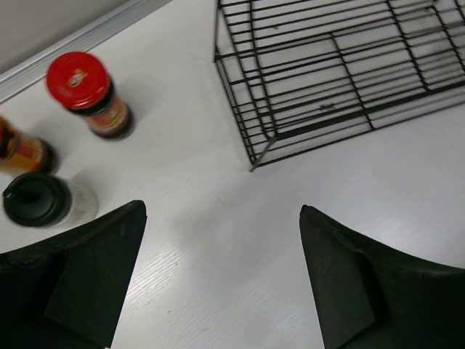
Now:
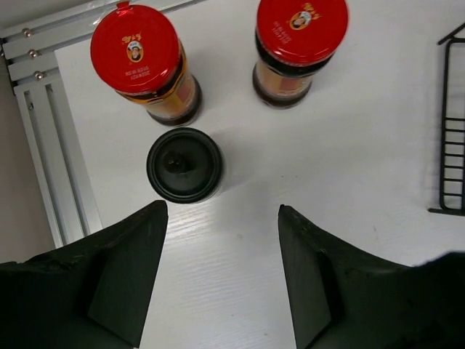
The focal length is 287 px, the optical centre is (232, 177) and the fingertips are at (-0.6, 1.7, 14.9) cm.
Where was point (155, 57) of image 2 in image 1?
out of view
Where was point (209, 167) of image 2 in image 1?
[51, 194]
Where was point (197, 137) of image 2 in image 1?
[37, 176]
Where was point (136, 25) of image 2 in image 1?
out of view
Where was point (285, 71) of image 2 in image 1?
[89, 112]
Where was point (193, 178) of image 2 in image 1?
[40, 206]
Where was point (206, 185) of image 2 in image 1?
[52, 209]
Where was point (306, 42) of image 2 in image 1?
[86, 89]
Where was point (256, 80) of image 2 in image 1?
[90, 127]
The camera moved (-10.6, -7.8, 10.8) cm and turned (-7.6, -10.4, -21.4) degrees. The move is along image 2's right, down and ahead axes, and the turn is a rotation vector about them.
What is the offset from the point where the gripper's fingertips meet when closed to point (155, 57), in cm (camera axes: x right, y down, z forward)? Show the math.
Match in image 1: out of view, so can't triangulate
Depth by eye ≈ 20.4 cm
Right of the camera = (x − centre x) × depth / focal length = (155 − 232) × 20.4 / 287 = -5.5 cm
Down from the camera = (y − centre y) × depth / focal length = (57 − 177) × 20.4 / 287 = -8.5 cm
From the fingertips = (right, down, depth) − fingertips = (-5.5, -8.5, 20.4) − (-0.6, 1.7, 14.9) = (-4.9, -10.2, 5.5) cm
Would closing now pinch that exact spot? no
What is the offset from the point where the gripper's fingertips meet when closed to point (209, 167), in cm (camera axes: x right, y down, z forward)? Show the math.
Match in image 1: (51, 194)
Lens distortion: small
Corrected for the turn = (51, 194) rotated by (7.6, 10.4, 21.4) degrees = (126, 104)
Shift in x = 126 − 209 = -83 px
Pixels from centre = 126 − 232 = -106 px
Depth = (focal length × move right − pixels from centre × move ahead) / shift = (287 × (-10.6) − (-106) × 10.8) / (-83) = (-3042.2 − (-1144.8)) / (-83) = -1897.4 / (-83) = 22.9 cm
Right of the camera = (x − centre x) × depth / focal length = (209 − 232) × 22.9 / 287 = -1.8 cm
Down from the camera = (y − centre y) × depth / focal length = (167 − 177) × 22.9 / 287 = -0.8 cm
From the fingertips = (right, down, depth) − fingertips = (-1.8, -0.8, 22.9) − (-0.6, 1.7, 14.9) = (-1.2, -2.5, 8.0) cm
Would closing now pinch that exact spot? no
